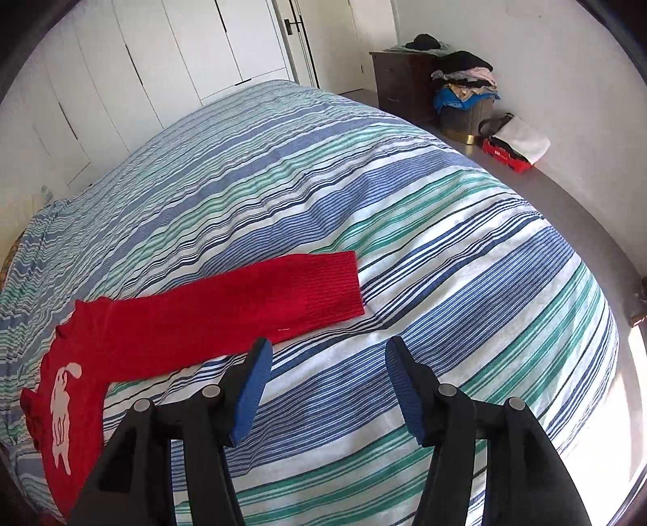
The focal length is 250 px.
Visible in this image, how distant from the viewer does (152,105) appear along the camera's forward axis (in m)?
1.294

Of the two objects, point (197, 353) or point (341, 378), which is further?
point (197, 353)

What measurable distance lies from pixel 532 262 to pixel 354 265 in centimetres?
19.4

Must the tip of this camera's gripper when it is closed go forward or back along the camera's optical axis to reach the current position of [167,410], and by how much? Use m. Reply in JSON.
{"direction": "back", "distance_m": 0.064}

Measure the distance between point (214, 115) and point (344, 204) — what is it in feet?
3.095

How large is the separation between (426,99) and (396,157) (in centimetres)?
137.0

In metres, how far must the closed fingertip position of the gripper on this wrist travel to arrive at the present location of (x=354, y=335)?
0.077

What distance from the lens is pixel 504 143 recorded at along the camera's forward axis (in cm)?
98.1

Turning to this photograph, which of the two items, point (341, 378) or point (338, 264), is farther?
point (338, 264)

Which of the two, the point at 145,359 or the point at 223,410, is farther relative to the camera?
the point at 145,359

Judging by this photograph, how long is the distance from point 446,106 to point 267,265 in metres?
1.505

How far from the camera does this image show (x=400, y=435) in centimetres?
14.5

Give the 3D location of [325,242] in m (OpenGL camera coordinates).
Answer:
(0.000, 0.039, -0.266)

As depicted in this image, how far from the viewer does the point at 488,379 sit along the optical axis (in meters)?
0.153

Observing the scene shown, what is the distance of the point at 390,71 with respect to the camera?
1.146 m

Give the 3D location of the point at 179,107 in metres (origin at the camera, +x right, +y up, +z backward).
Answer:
(-1.208, 1.412, -1.428)

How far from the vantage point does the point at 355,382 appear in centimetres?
17.7

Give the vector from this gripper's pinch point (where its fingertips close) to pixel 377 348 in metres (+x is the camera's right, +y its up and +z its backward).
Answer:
(0.040, -0.020, -0.061)

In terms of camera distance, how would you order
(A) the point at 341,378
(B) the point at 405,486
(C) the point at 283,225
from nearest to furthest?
1. (B) the point at 405,486
2. (A) the point at 341,378
3. (C) the point at 283,225

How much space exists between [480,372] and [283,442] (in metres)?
0.160

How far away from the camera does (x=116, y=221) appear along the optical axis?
0.465 metres

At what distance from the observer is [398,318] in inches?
7.98

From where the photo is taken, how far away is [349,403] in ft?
0.552

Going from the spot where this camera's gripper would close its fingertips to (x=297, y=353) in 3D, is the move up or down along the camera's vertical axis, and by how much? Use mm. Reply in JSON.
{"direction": "down", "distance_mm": 26}

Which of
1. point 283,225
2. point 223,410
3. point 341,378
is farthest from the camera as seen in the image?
point 283,225

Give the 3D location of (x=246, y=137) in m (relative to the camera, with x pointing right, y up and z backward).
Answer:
(-0.189, 0.336, -0.506)

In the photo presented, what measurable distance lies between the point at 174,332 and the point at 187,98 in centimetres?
215.7
